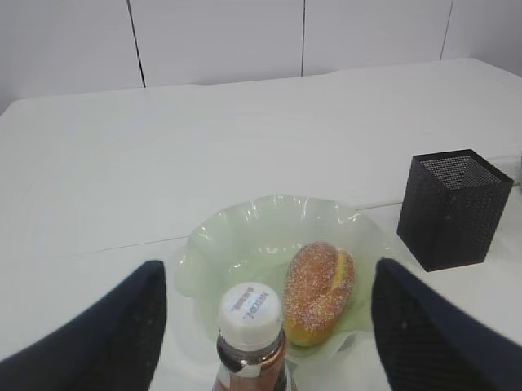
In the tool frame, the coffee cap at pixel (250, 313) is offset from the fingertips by 0.8 cm to the left, 5.8 cm down and 6.0 cm forward.
